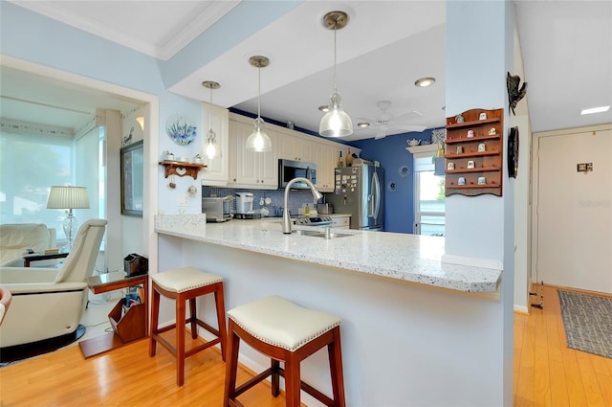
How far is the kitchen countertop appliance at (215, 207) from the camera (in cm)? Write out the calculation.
Opposite edges: (201, 210), (232, 210)
True span ≈ 34.7 cm
Apparent span = 232 − 201 = 31 px
Focal length ≈ 280 px
Depth = focal length × true span ÷ apparent span = 280 × 34.7 ÷ 31 = 313.4 cm
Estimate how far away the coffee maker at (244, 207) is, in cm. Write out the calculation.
Opposite edges: (244, 192), (244, 218)
True span ≈ 34.4 cm
Apparent span = 218 − 192 = 26 px
Depth = focal length × true span ÷ apparent span = 280 × 34.4 ÷ 26 = 370.5 cm
